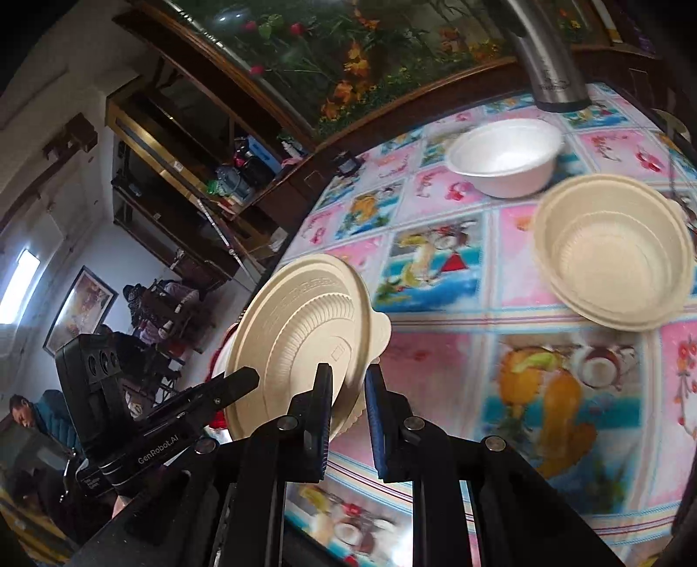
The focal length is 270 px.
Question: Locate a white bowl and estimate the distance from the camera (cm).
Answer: (505, 157), 27.1 cm

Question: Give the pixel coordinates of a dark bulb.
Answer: I'd need a view that shows the dark bulb, and this one doesn't.

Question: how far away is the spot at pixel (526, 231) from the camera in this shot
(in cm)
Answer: The range from the camera to the spot at pixel (526, 231) is 21.4 cm.

